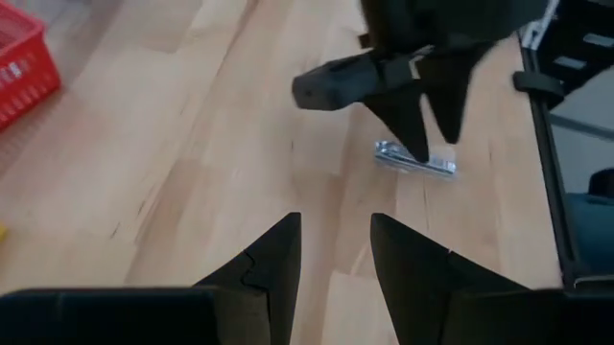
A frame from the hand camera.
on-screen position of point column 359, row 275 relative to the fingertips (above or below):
Below.
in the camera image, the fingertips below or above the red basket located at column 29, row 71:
Below.
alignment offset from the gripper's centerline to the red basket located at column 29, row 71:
Left by 22 cm, up by 5 cm.
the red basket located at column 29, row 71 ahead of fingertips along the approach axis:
14 cm.
